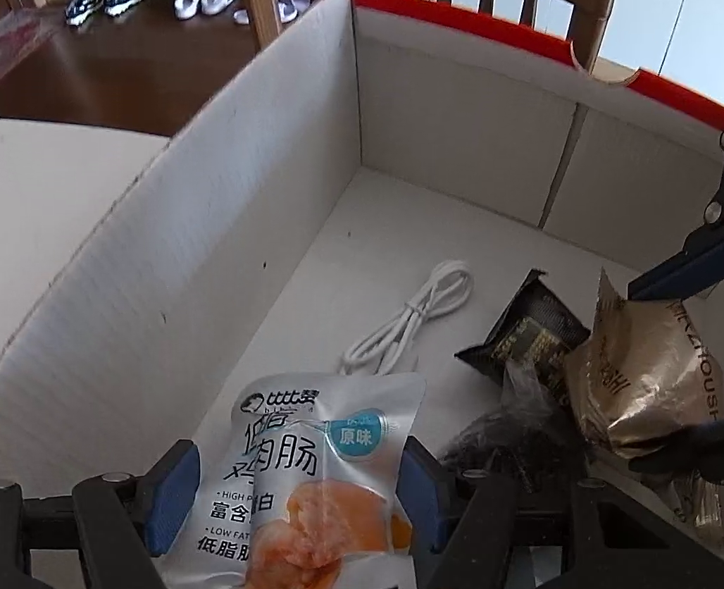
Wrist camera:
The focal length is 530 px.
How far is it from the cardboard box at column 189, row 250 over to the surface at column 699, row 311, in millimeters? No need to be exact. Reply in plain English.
Straight-line distance, the cardboard box at column 189, row 250 to the surface at column 699, row 311: 237 millimeters.

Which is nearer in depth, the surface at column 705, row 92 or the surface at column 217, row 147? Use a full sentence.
Measured from the camera, the closer of the surface at column 705, row 92 and the surface at column 217, row 147 is the surface at column 217, row 147.

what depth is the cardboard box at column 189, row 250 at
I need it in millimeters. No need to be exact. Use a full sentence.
The cardboard box at column 189, row 250 sits 160 millimeters from the camera.

